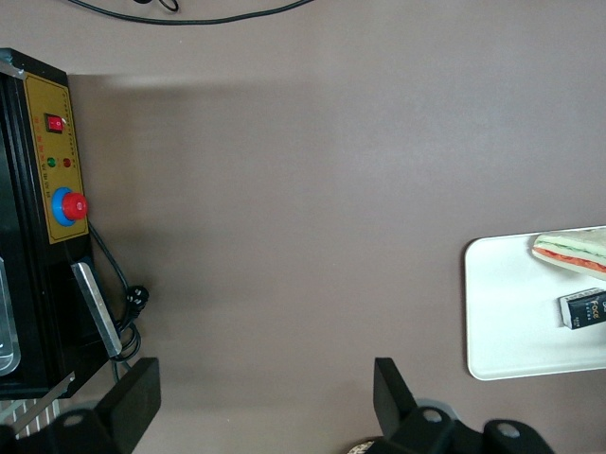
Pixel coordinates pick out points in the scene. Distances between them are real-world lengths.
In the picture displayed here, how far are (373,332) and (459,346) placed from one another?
6.15 inches

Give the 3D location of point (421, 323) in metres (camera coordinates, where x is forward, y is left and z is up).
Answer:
(0.631, -0.200, -0.157)

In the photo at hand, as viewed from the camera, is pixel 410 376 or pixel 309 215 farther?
pixel 410 376

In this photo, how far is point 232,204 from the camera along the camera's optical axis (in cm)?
58.7

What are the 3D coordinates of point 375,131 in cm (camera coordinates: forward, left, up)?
(57.8, -11.0, 15.8)

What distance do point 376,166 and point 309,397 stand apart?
41.4cm

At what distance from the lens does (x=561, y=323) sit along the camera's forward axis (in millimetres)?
634

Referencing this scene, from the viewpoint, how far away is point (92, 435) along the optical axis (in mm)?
87

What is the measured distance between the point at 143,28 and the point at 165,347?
50.5cm

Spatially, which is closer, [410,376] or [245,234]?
[245,234]

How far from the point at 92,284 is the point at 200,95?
0.32 m

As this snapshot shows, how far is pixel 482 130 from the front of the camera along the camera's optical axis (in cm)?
58.4

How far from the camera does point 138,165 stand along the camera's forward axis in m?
0.57

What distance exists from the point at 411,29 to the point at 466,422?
2.217 feet

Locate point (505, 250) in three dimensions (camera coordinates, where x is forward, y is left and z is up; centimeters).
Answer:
(61.0, -33.3, -3.0)

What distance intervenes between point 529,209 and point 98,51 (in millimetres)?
721

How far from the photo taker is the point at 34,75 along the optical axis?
1.484 ft

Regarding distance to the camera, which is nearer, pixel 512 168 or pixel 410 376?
pixel 512 168

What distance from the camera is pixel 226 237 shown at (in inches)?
23.43

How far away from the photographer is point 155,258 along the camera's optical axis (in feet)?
1.95

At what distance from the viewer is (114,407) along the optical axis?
0.337 ft
